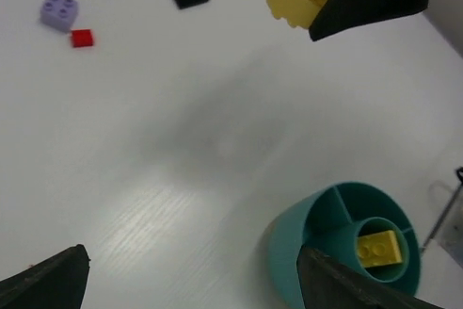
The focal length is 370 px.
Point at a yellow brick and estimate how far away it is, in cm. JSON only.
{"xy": [378, 250], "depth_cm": 36.5}
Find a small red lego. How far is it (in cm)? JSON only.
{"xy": [82, 38], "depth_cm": 42.1}
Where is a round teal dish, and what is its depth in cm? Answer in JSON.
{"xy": [327, 212], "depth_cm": 39.8}
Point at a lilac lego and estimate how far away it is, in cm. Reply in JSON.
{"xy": [58, 9], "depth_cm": 40.4}
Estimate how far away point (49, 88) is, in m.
0.402
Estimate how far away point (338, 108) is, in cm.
52.2
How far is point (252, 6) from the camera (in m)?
0.516
